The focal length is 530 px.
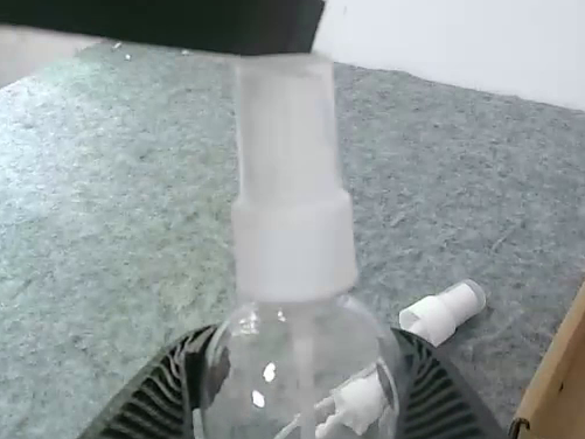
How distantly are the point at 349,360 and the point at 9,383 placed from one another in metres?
0.272

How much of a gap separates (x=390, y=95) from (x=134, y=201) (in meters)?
0.280

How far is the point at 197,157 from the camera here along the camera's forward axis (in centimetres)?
48.2

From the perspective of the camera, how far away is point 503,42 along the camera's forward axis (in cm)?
51.8

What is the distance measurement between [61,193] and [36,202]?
0.065 ft

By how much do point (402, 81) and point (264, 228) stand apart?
50.2 cm

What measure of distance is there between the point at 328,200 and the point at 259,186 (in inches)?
0.55

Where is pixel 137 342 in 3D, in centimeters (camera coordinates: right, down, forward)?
(-9.3, 7.4, 32.3)

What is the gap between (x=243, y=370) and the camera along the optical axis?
0.110 metres

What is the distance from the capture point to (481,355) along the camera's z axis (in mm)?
297

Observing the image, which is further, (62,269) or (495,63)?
(495,63)

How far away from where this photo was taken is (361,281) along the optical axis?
354 millimetres

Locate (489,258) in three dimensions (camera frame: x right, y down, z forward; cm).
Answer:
(13.6, 2.7, 35.7)

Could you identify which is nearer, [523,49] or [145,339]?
[145,339]

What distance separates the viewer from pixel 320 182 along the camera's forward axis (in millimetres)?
104

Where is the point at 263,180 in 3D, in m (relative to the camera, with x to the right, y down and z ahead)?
(-0.006, -0.008, 0.103)

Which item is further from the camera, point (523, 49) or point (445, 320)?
point (523, 49)

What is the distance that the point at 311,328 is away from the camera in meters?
0.109

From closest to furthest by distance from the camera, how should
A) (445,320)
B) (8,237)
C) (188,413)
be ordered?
(188,413), (445,320), (8,237)

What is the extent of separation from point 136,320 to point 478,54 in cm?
42.4

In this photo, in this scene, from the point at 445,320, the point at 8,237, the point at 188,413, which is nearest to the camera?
the point at 188,413

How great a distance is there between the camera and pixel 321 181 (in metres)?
0.105

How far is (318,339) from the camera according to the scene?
0.108 m
